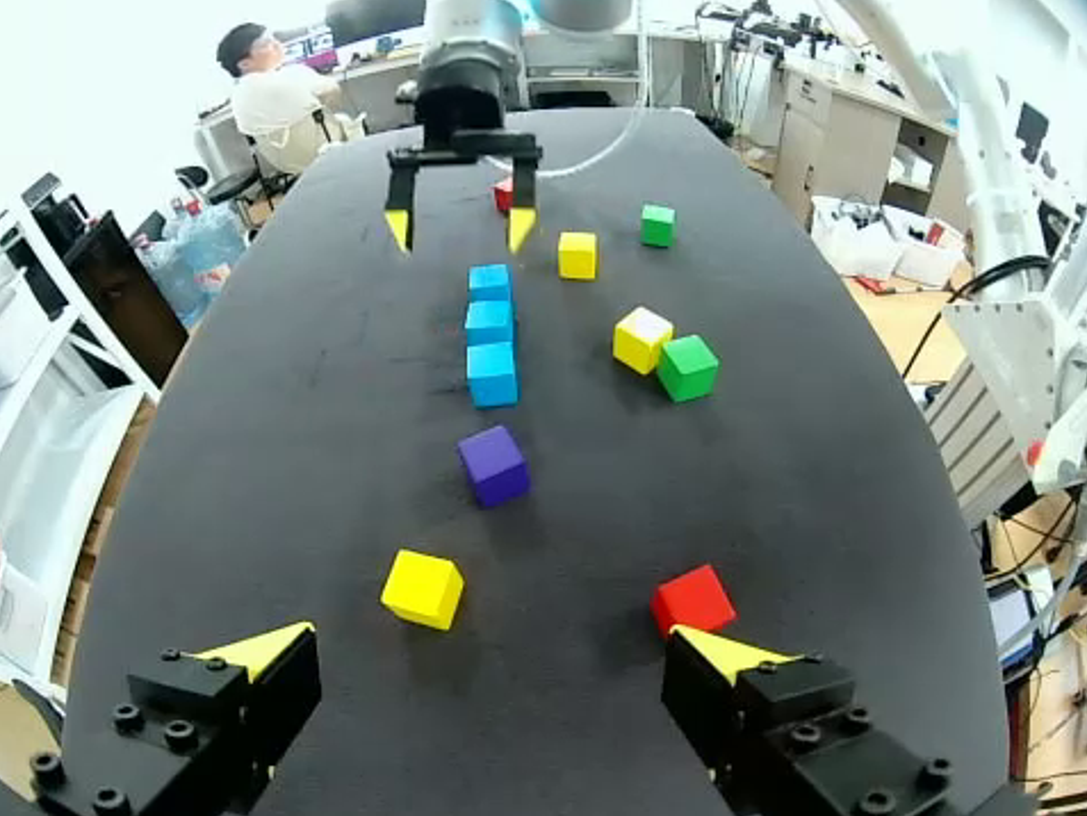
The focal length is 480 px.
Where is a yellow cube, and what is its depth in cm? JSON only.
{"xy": [425, 586], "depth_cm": 23.0}
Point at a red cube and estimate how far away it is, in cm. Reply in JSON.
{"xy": [696, 600], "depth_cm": 20.7}
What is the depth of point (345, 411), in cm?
34.3
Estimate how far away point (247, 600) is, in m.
0.267
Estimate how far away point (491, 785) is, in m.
0.196
